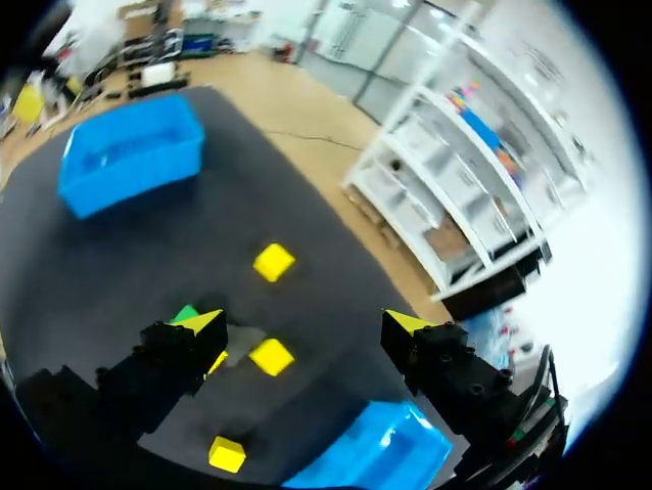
Next, the distance between the green cube seen at [184, 313] and pixel [304, 72]. In mm, please. A rough figure will do. Just the number. 3833
What distance separates the green cube seen at [184, 313] from the camera? In mm, please. A rough figure will do. Just the number. 176
Estimate the distance that separates pixel [229, 237] and pixel [429, 185]. In mm, please. A rough figure will do. Just the number. 1190
Which is nearer in depth, pixel [425, 287] or pixel [427, 328]? pixel [427, 328]
Compute the depth of pixel [251, 221] in camera coordinates. In mm, please. A rough figure will do. Just the number. 289
What's the range from the camera to pixel [229, 237]? In mm, please. A rough figure will do. Just the number. 263
